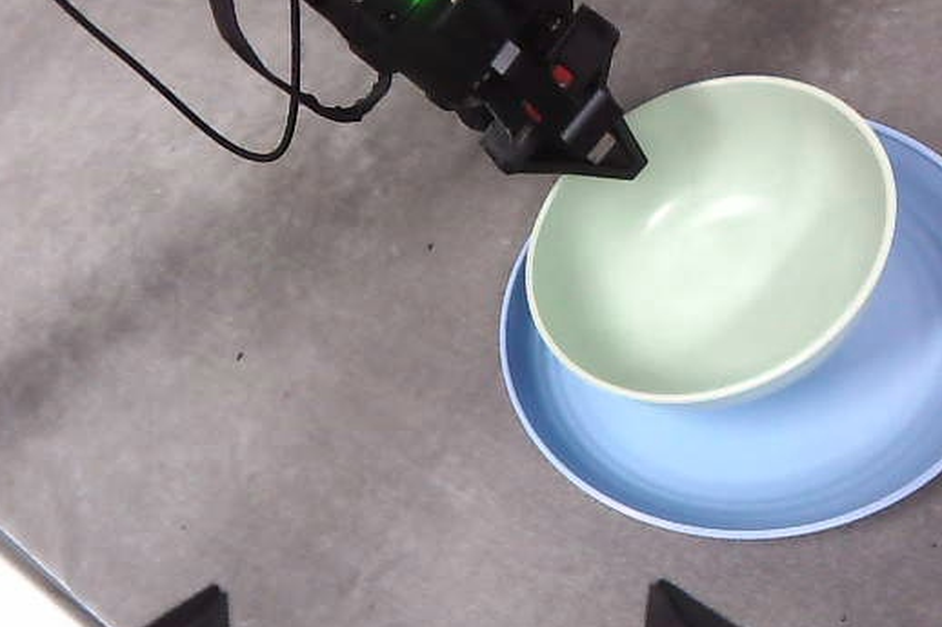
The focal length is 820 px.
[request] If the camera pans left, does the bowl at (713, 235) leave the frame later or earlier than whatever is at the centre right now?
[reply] earlier
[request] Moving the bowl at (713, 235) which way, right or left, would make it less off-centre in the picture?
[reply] left
